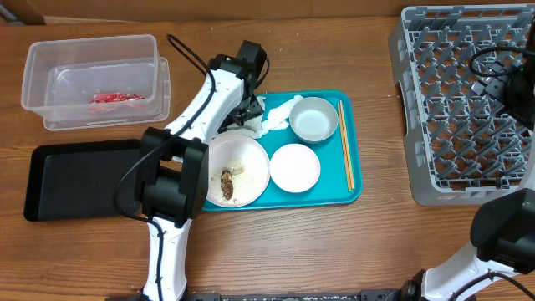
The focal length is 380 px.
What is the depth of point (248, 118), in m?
0.861
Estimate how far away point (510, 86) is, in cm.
62.3
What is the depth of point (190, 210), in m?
0.542
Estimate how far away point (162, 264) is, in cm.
61.8
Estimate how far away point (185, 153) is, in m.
0.517
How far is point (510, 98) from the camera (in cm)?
64.1
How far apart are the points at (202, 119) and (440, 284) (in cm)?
46.6
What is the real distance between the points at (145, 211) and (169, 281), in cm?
14.6
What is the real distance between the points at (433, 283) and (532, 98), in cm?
34.1
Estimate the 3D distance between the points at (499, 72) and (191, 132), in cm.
54.7
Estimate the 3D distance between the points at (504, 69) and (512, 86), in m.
0.076
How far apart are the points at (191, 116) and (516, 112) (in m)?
0.550
